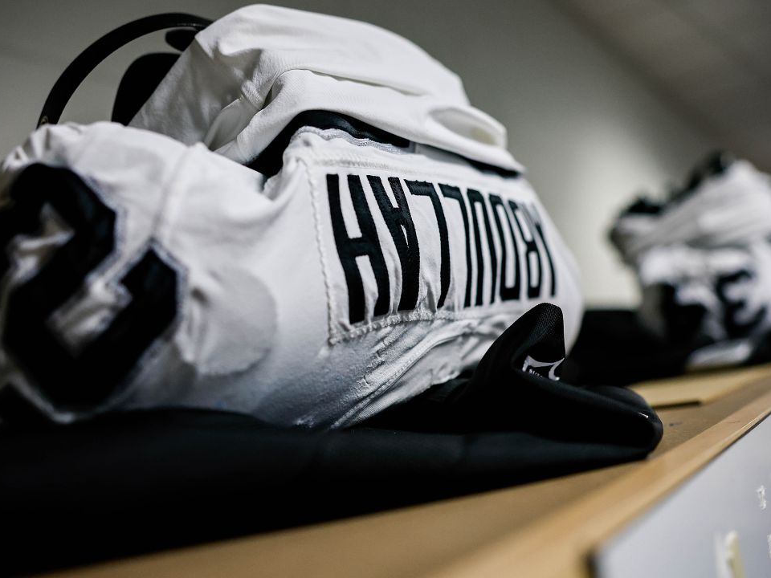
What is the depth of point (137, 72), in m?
0.43
